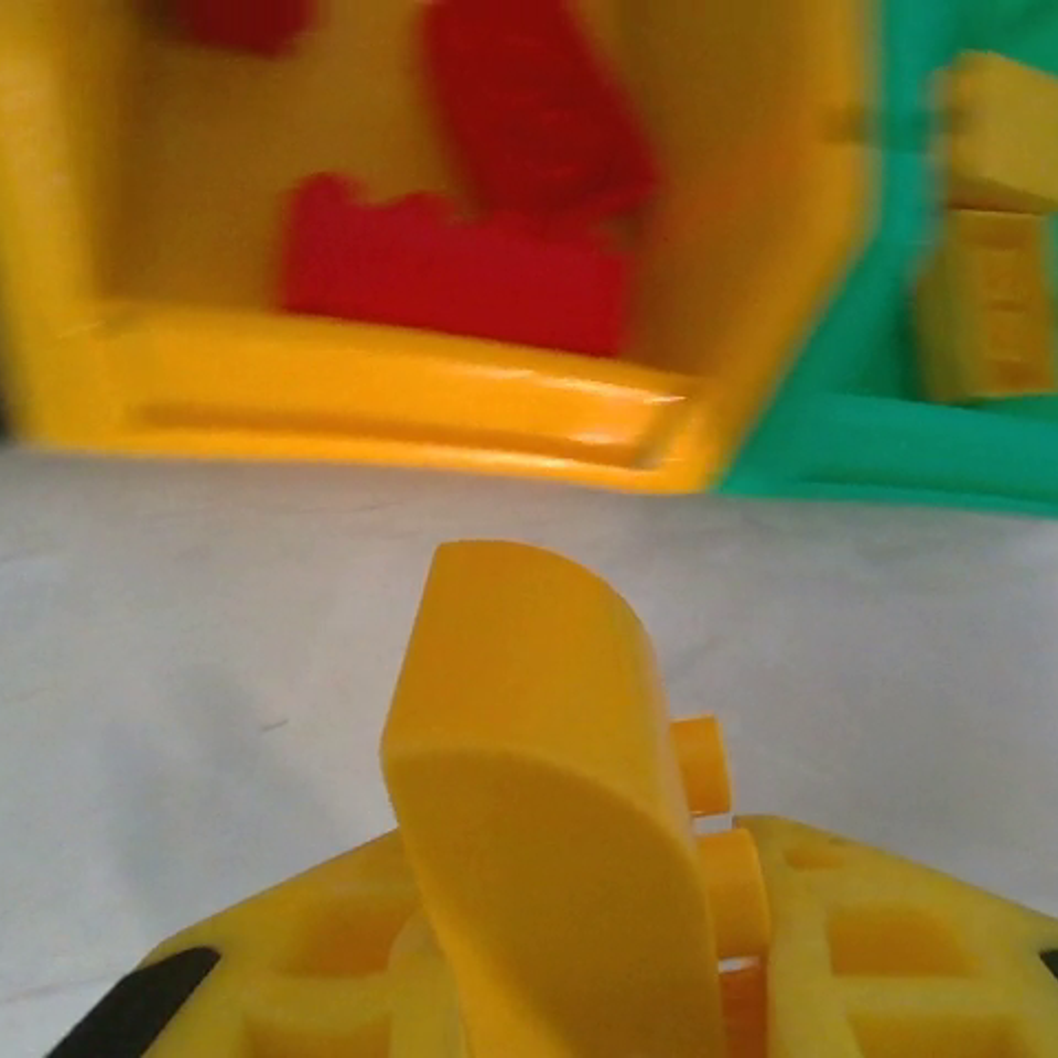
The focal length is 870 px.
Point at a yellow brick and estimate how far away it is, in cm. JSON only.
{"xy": [1019, 122], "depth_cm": 21.5}
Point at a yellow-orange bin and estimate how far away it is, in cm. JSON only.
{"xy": [128, 159], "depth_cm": 14.9}
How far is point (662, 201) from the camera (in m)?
0.18
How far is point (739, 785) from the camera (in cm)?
21.9
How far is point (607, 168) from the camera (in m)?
0.18
